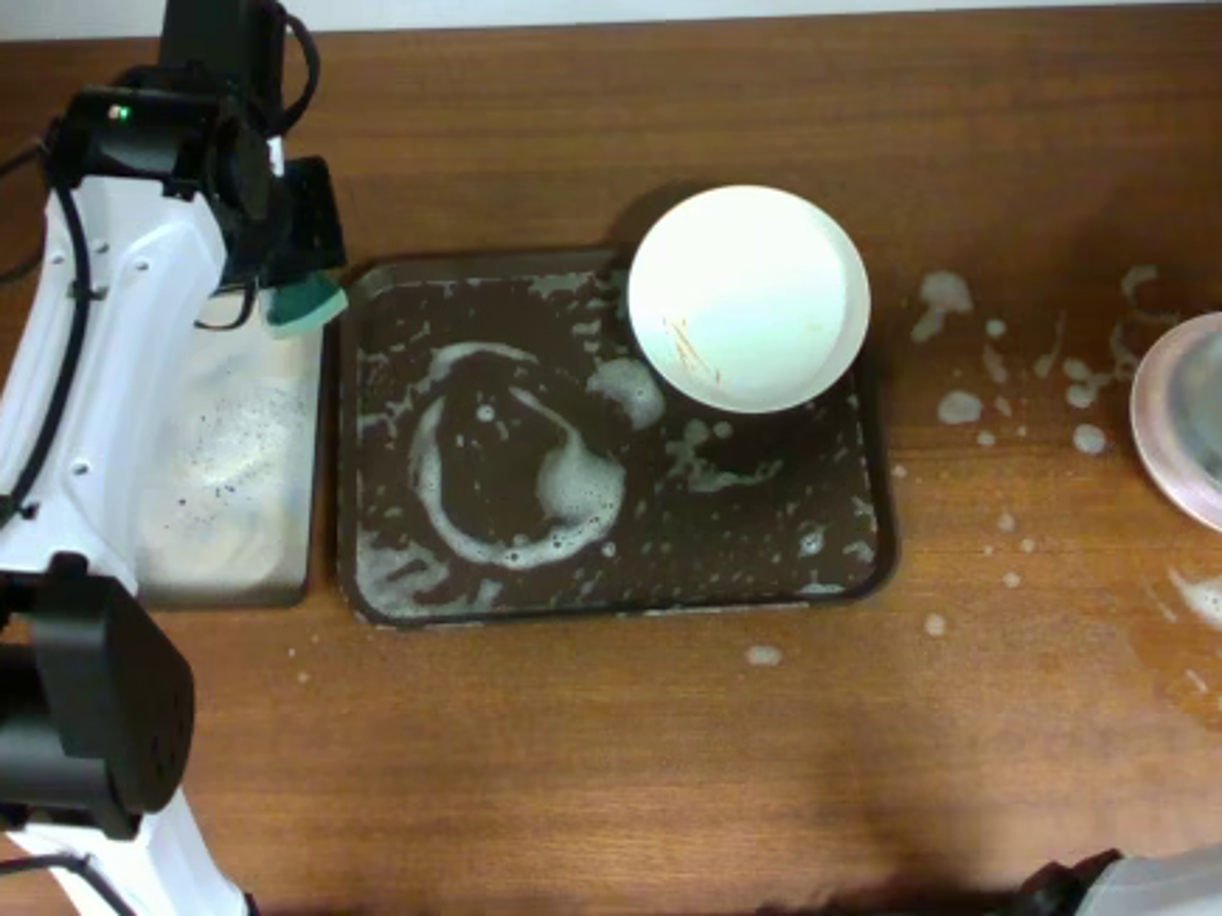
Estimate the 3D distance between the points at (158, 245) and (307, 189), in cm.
22.3
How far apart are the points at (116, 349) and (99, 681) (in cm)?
13.0
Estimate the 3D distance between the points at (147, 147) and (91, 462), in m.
0.15
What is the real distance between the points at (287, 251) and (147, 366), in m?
0.23
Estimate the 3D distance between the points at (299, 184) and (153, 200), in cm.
21.0
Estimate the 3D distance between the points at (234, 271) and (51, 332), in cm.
23.2
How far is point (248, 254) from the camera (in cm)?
69.3
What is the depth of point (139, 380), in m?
0.51
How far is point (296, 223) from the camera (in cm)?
74.0
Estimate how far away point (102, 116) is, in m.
0.56
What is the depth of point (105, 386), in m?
0.49
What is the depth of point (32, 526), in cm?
46.2
